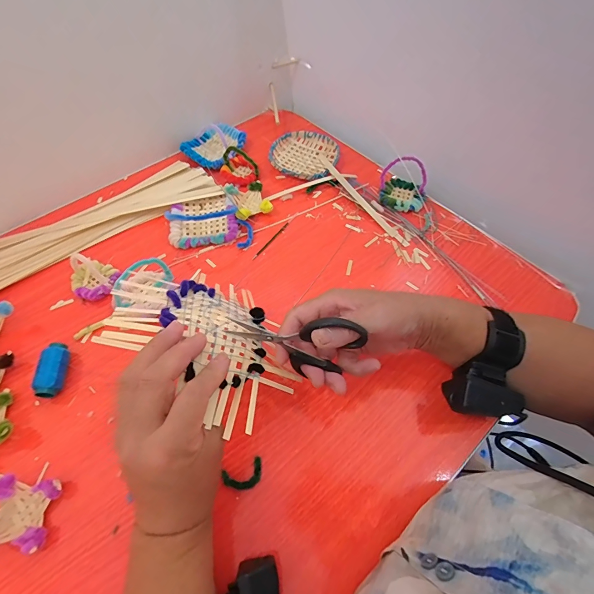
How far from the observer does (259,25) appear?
54.1 centimetres

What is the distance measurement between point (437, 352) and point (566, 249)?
22.7 centimetres

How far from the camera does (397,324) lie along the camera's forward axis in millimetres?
277

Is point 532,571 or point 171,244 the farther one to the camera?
point 171,244

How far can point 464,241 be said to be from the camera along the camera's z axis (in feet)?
1.578

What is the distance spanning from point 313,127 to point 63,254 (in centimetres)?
45.0

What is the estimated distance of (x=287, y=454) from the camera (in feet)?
1.086

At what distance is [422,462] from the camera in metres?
0.327

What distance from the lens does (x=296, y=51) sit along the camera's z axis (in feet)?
1.956

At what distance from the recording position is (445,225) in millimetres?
492

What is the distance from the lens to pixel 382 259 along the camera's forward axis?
1.502ft

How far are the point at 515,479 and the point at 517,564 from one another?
0.060 metres

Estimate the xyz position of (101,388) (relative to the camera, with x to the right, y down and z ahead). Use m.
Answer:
(-0.205, 0.097, 0.361)

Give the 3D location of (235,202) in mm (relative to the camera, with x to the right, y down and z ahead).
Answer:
(-89, -136, 493)

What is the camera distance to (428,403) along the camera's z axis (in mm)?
355

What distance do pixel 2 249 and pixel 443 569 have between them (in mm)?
591

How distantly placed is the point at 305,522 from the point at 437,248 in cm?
36.2

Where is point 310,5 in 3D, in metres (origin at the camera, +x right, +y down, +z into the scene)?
(0.019, -0.424, 0.498)

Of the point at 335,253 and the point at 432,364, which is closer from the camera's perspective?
the point at 432,364

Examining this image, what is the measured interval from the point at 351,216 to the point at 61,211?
42.2 cm

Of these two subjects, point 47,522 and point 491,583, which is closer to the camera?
point 491,583

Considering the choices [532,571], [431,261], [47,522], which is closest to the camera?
[532,571]

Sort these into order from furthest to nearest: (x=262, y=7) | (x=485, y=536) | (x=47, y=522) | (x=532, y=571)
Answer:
1. (x=262, y=7)
2. (x=47, y=522)
3. (x=485, y=536)
4. (x=532, y=571)
